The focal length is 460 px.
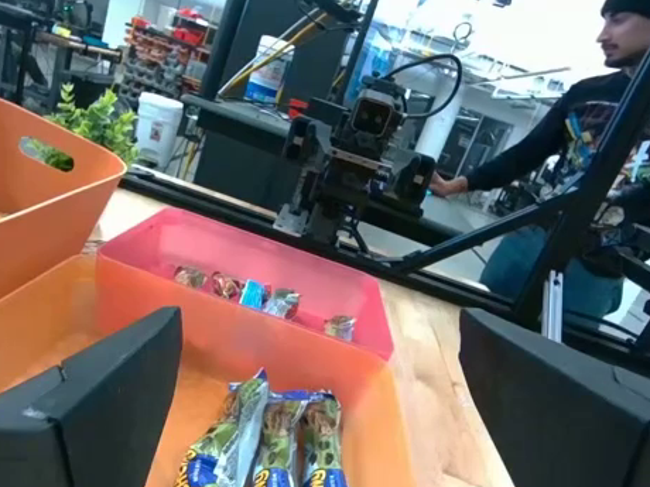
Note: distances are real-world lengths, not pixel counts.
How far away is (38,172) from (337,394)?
0.383 metres

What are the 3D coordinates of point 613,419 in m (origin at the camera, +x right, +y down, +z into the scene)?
(0.040, 0.025, 0.067)

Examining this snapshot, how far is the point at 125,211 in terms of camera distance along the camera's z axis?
2.136 feet

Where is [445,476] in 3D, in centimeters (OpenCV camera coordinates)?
(9.4, 18.5, 37.0)

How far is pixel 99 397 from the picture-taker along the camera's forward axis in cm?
6.4

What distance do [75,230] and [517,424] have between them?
323 millimetres

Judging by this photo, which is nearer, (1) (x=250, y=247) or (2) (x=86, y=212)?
(2) (x=86, y=212)

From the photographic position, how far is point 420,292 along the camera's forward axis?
2.513 ft

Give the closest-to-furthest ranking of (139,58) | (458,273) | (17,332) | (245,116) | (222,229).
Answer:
(17,332), (222,229), (458,273), (245,116), (139,58)

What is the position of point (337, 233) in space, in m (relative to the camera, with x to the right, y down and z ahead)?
(0.017, -0.016, 0.745)

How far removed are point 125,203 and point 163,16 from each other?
3.725 meters

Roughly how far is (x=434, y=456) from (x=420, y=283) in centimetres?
40.6

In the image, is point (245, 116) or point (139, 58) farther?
point (139, 58)

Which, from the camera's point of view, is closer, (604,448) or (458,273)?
(604,448)

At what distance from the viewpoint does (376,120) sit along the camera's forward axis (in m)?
0.585

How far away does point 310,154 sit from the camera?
576 mm

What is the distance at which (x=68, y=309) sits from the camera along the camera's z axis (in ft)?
1.083

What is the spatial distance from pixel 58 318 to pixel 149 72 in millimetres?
4094

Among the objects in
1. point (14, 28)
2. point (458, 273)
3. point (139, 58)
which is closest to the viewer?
point (458, 273)

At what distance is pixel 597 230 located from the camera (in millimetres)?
783

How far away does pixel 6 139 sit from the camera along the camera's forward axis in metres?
0.436

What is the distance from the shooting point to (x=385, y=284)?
29.47 inches

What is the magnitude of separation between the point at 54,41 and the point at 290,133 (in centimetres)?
360.1
